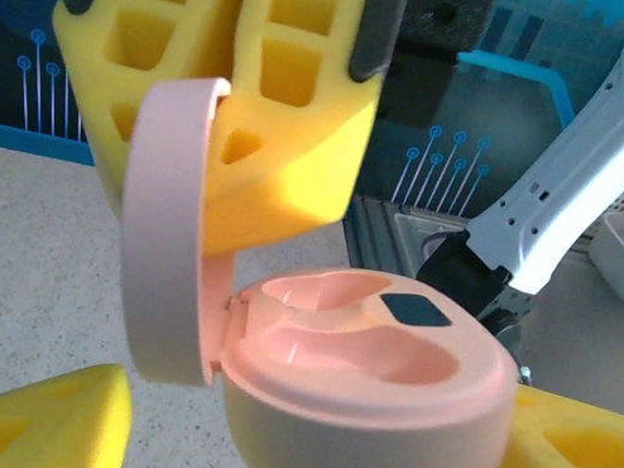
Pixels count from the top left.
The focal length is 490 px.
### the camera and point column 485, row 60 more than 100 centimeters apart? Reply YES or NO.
NO

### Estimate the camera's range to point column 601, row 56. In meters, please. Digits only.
0.63

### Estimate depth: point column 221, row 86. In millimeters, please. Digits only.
65

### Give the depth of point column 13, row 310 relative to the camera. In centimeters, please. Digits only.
41

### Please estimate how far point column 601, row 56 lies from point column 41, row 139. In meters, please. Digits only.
0.75

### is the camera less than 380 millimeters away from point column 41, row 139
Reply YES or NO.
NO

